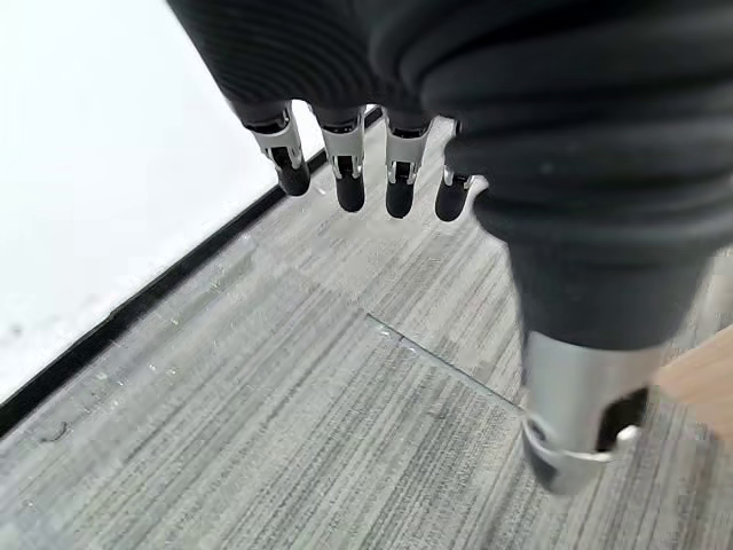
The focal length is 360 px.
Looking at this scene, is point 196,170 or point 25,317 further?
point 196,170

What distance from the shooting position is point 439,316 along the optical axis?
65.6 cm

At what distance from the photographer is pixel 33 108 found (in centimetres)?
42.8

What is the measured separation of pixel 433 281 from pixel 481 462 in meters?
0.33

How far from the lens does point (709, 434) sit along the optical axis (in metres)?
0.52

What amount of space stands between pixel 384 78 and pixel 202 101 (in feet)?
2.15

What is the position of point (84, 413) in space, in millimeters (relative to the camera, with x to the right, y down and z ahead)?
(-459, 187, 570)

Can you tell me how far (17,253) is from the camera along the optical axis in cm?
48.6

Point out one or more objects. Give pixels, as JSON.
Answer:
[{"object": "dark baseboard", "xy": [116, 321]}]

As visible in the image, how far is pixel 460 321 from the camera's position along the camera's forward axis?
0.65 meters

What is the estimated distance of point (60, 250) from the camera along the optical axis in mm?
527

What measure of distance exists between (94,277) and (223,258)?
215 millimetres

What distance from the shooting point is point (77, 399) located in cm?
58.2

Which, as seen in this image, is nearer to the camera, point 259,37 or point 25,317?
point 259,37

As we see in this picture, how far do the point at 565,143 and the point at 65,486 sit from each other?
72.3cm

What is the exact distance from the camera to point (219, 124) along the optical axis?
640 millimetres

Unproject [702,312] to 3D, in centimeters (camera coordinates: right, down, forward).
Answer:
(59.0, 3.1, 65.0)

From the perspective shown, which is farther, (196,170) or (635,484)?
(196,170)
